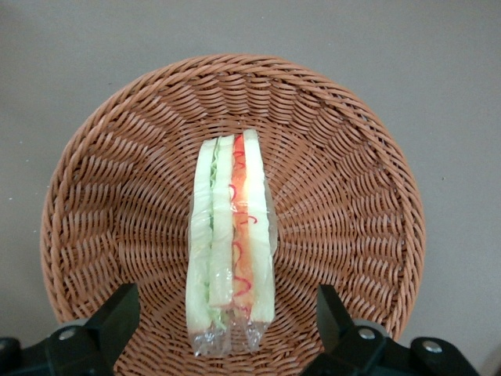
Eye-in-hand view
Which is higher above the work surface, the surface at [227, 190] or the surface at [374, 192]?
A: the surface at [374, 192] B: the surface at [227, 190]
B

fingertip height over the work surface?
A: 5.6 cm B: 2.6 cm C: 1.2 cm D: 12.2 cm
D

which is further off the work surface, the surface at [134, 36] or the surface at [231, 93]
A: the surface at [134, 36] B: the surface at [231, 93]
B

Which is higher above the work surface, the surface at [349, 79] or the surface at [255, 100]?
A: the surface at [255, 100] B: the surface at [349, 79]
A

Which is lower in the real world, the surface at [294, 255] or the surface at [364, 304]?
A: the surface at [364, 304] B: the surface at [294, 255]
B

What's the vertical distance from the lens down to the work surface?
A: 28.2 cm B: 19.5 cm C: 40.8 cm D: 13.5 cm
A

